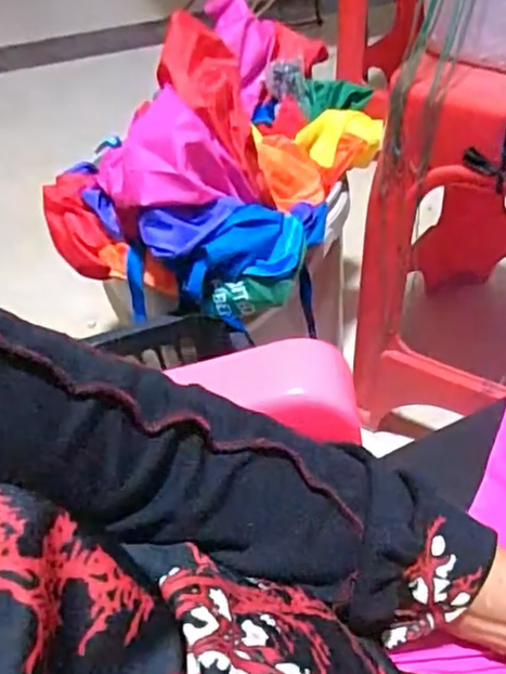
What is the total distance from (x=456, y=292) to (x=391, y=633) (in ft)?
2.966

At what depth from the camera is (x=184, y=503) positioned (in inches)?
11.86

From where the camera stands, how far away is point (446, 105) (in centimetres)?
69.3

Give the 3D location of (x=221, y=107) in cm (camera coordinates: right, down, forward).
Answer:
(-2.6, -22.5, 74.5)

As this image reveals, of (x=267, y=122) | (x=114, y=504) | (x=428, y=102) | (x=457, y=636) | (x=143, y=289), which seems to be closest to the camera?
(x=114, y=504)

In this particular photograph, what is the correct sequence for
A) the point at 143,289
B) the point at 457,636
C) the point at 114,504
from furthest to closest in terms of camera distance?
1. the point at 143,289
2. the point at 457,636
3. the point at 114,504

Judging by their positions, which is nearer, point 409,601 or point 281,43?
point 409,601

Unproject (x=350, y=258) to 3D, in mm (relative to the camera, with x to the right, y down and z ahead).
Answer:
(179, -135, 1244)

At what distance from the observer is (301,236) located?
76.7 cm

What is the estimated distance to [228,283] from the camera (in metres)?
0.747

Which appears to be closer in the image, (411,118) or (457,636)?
(457,636)

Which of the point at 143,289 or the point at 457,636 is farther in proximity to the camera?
the point at 143,289

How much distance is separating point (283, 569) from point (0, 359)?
0.500ft

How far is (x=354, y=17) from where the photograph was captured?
7.218ft

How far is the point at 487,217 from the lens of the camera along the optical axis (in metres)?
1.062

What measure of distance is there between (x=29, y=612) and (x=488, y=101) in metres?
0.654

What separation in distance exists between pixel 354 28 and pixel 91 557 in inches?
89.73

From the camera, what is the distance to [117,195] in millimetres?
753

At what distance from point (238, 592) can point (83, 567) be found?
79 mm

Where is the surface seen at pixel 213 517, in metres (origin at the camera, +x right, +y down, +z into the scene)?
(-0.018, 0.083, 0.305)

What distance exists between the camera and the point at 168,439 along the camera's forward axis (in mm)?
301

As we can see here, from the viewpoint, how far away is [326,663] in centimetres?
25.4

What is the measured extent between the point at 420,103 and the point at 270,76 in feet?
0.866
